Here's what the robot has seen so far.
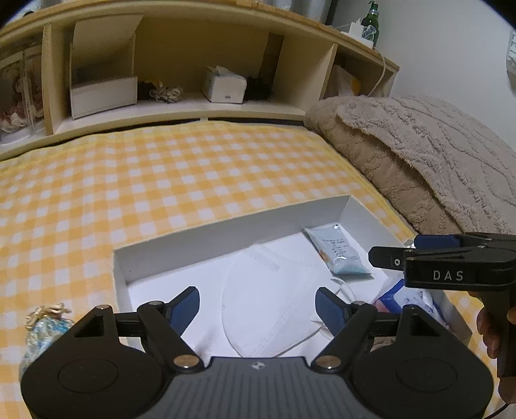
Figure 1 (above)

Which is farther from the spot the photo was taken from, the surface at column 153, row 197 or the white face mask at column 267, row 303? The surface at column 153, row 197
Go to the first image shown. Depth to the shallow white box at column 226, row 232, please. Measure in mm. About 255 mm
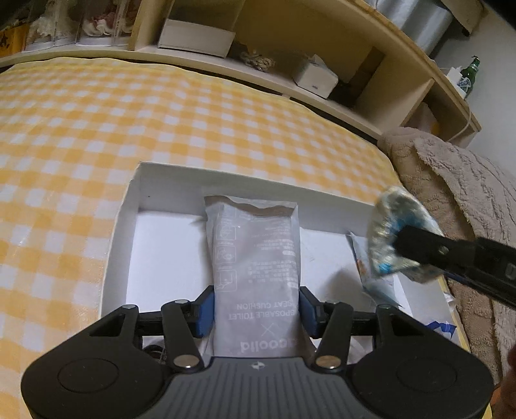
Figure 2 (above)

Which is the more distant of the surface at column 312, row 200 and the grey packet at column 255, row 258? The surface at column 312, row 200
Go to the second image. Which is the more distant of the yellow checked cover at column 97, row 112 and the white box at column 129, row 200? The yellow checked cover
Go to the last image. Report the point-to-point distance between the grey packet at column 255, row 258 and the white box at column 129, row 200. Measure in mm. About 96 mm
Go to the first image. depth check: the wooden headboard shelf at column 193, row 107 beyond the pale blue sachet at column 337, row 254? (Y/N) Y
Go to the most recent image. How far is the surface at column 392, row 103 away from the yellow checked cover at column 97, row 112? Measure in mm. About 744 mm
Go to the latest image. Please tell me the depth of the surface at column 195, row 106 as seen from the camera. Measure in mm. About 316 mm
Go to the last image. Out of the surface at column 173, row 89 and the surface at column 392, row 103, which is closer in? The surface at column 173, row 89
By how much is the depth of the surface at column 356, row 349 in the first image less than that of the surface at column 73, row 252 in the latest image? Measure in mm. 84 mm
